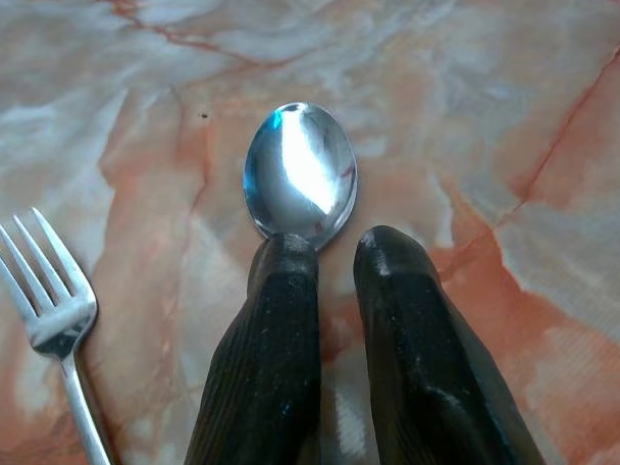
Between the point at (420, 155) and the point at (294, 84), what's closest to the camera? It's the point at (420, 155).
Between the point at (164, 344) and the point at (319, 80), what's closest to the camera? It's the point at (164, 344).
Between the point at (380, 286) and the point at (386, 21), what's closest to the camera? It's the point at (380, 286).
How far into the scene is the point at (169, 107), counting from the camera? Close to 19.8 cm.
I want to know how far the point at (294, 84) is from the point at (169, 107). approx 6.2 cm
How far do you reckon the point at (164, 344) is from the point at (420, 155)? Around 11.7 cm, point to point.
